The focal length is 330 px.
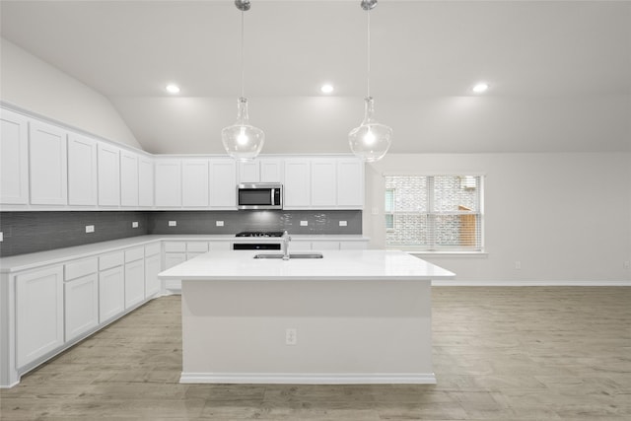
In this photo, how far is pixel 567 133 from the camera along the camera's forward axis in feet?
17.9

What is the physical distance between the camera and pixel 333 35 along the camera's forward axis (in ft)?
11.1

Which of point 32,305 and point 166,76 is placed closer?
point 32,305

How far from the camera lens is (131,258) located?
4293 millimetres

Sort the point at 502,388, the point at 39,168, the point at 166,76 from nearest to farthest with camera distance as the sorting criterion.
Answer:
the point at 502,388 → the point at 39,168 → the point at 166,76

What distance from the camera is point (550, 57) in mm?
3799

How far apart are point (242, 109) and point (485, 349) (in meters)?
3.18

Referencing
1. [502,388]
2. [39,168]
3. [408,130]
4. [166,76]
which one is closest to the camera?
[502,388]

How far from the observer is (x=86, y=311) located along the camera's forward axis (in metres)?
3.37

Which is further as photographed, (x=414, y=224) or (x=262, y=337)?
(x=414, y=224)

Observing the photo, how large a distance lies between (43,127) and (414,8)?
12.0 feet

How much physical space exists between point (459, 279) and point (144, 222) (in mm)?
5764

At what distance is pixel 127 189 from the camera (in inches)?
186

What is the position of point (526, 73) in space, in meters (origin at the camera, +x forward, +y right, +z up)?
(4.11, 2.66, 1.72)

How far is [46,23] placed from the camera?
3115 millimetres

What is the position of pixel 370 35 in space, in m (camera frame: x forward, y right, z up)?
(3.36, 0.56, 1.80)

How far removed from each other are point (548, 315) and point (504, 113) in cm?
302

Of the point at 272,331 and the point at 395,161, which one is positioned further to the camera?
the point at 395,161

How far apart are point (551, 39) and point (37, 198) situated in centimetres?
539

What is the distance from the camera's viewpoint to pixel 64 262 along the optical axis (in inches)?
122

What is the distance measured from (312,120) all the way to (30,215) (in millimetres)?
3770

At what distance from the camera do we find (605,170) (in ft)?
19.1

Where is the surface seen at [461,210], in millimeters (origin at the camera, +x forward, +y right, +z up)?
(6008, 2691, 0)
